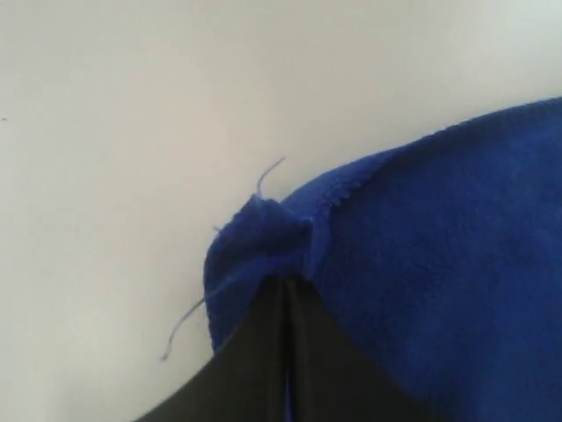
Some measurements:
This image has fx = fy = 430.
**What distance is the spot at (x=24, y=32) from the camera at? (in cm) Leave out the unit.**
17.1

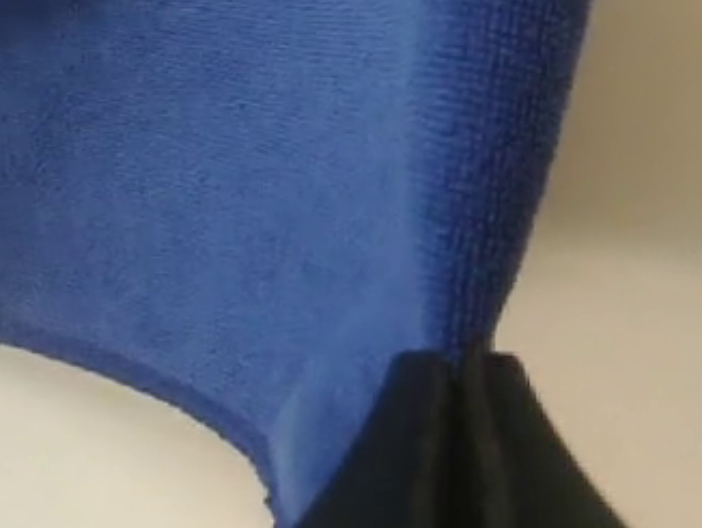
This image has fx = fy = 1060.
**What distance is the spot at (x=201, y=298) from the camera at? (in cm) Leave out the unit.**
23.5

